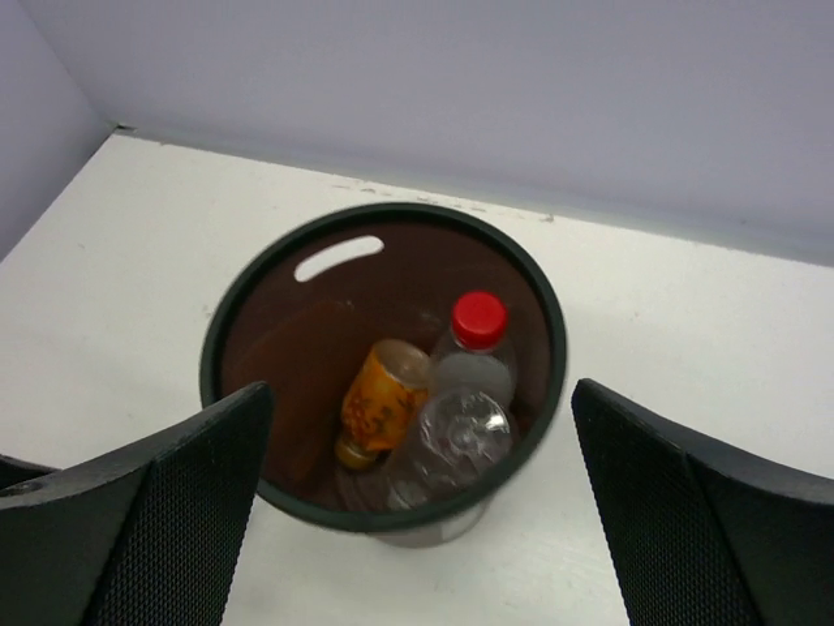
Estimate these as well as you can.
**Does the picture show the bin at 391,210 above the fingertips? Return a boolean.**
True

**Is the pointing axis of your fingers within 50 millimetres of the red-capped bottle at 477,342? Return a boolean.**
False

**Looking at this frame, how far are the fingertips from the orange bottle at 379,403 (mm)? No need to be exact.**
255

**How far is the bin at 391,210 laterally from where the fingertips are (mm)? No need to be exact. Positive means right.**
-21

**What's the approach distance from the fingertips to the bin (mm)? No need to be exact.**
174

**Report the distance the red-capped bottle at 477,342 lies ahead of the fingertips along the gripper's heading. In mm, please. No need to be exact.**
96

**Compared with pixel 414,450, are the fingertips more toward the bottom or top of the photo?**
Top

